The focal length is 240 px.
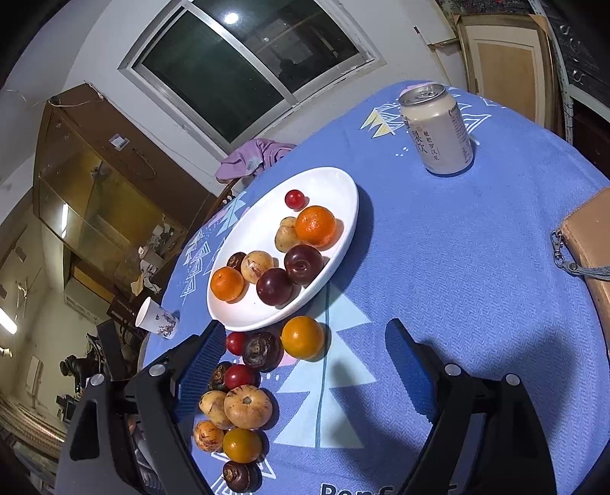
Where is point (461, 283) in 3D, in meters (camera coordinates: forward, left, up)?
(0.151, -0.119, -0.018)

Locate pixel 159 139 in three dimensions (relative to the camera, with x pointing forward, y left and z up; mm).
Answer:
(1165, 963, 788)

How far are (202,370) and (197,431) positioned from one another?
193 mm

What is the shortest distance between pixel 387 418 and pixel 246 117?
161.2cm

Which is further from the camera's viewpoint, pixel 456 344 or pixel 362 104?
pixel 362 104

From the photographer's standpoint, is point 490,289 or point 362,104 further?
point 362,104

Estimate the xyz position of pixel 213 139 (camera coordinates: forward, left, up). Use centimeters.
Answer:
(134.4, 62.9, 80.8)

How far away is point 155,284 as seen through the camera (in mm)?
1340

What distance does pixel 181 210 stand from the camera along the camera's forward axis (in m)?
1.229

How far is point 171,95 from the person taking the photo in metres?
1.058

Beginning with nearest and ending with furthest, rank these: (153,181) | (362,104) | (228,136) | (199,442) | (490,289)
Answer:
(490,289) → (199,442) → (362,104) → (153,181) → (228,136)

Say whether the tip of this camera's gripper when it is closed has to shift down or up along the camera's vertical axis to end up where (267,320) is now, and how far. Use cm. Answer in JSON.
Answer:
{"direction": "down", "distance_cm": 2.0}

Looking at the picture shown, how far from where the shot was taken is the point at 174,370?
0.070 m

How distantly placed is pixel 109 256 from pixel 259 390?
6.639 ft

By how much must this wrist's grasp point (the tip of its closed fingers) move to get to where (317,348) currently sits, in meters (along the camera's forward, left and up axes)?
(0.056, -0.007, -0.037)

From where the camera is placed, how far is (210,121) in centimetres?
127.8

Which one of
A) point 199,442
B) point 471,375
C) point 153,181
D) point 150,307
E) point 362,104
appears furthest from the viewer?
point 153,181

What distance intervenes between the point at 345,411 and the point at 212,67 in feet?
5.446

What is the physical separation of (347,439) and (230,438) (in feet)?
0.339

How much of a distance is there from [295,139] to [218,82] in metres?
0.653

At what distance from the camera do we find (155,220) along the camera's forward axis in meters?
1.493

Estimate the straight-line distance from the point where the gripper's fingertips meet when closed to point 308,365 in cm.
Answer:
9.2

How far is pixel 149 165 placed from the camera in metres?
1.090

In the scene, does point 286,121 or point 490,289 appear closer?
point 490,289

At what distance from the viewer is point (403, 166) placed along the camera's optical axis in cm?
26.8

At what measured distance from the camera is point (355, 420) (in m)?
0.142

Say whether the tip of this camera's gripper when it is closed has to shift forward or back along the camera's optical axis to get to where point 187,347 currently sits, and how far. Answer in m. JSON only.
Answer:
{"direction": "back", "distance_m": 0.044}
